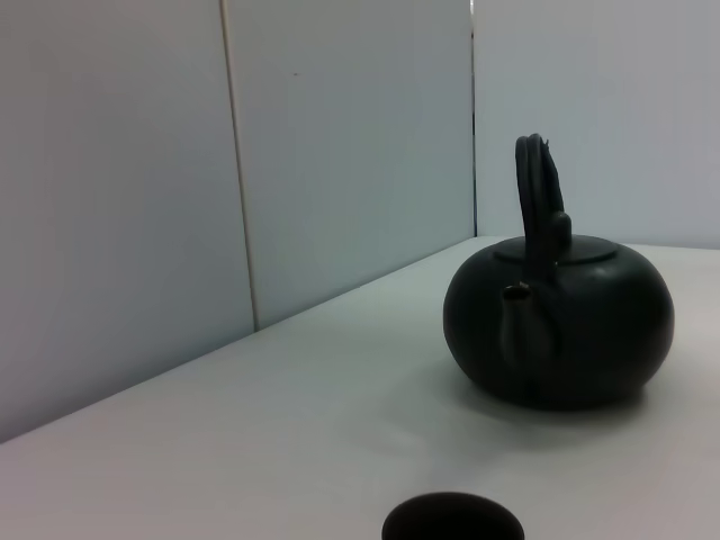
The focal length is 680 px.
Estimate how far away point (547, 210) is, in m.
0.374
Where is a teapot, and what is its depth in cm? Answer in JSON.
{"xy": [559, 329], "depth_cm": 36.3}
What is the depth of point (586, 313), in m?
0.366
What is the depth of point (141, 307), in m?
0.492
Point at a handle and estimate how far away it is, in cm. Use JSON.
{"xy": [539, 197], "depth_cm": 37.1}
